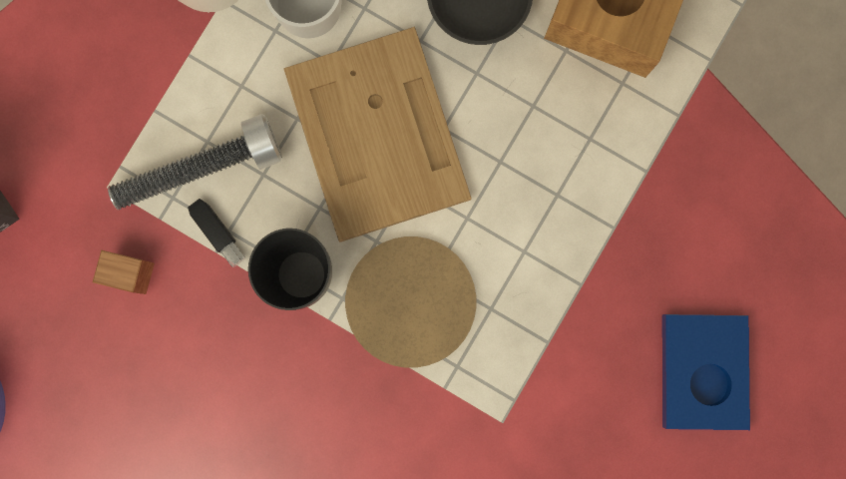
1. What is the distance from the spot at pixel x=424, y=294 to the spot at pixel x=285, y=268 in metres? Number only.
0.105
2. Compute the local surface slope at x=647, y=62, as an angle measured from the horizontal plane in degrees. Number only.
89
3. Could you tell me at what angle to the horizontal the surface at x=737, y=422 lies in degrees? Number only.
0
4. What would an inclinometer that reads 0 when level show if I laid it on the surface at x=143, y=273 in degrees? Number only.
89
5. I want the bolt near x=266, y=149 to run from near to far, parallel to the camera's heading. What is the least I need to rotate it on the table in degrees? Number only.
69
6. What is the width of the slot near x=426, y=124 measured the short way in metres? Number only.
0.015
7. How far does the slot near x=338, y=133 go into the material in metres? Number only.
0.004
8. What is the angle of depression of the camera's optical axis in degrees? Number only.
85
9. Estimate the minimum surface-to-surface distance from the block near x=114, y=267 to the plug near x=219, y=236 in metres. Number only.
0.044
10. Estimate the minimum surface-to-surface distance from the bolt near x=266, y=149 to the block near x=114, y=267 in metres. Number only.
0.031
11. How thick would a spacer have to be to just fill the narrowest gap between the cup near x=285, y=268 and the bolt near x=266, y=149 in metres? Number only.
0.059
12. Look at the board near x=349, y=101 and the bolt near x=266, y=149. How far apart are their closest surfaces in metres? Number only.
0.021
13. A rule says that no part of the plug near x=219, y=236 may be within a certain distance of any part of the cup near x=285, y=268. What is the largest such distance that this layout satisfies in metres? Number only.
0.023
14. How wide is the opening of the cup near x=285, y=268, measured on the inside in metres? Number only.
0.053
